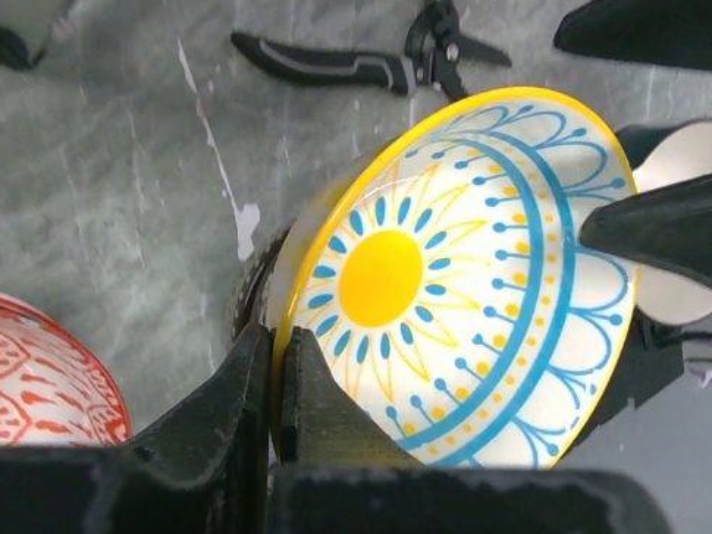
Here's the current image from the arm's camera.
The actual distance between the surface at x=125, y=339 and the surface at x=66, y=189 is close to 2.9 inches.
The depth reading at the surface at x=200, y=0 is 11.3 inches.
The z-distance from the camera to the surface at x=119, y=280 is 11.1 inches.
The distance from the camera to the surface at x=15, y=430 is 8.7 inches.
